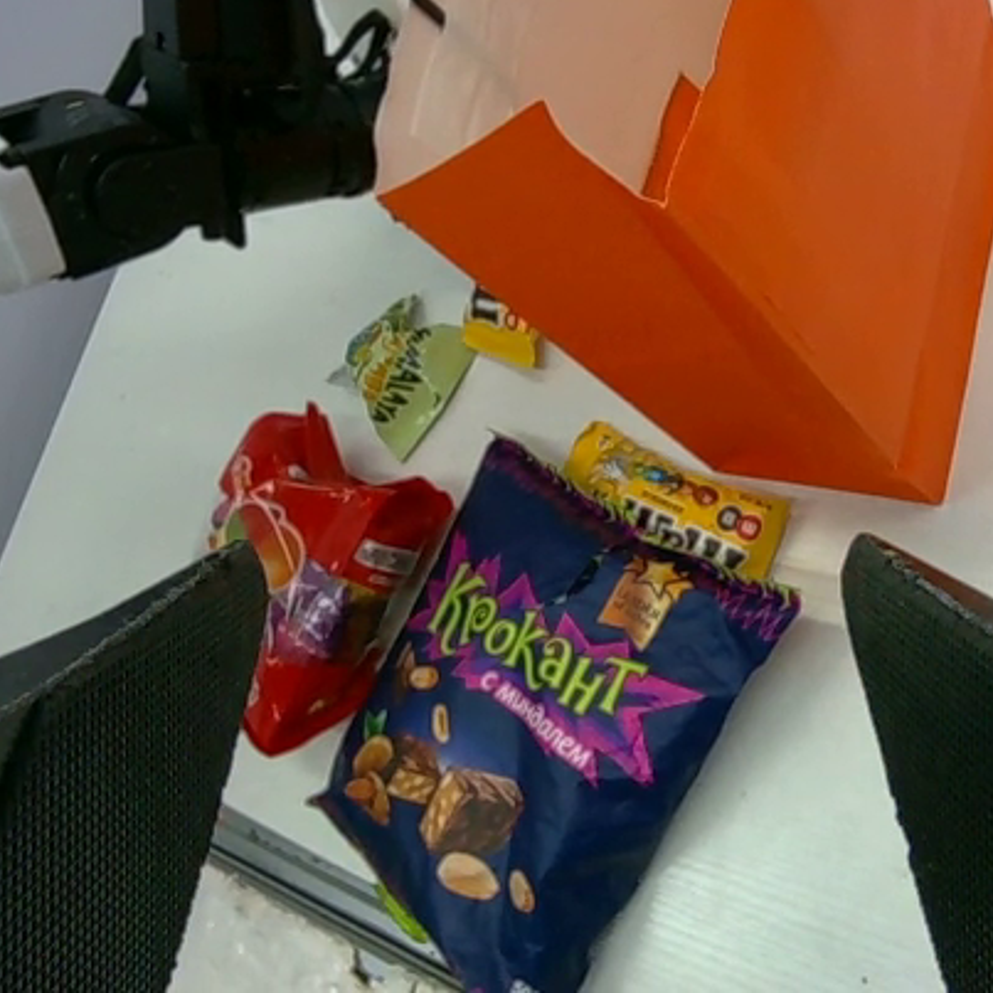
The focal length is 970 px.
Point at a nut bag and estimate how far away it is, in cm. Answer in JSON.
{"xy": [570, 666], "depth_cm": 42.3}
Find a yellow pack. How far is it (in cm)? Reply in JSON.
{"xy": [683, 511], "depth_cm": 45.5}
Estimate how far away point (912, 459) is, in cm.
38.4
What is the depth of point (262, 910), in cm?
51.8
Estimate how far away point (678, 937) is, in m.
0.415
